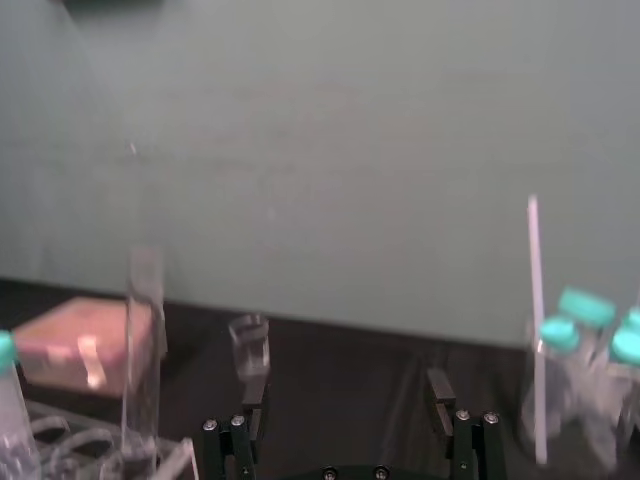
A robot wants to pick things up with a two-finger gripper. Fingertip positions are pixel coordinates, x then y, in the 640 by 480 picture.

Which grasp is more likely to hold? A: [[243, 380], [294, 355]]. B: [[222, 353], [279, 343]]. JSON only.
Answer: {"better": "B", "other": "slips"}

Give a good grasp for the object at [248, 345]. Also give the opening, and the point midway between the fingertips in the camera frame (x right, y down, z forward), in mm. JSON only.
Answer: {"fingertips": [[222, 355], [280, 347]], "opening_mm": 60, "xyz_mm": [-76, 110, 411]}

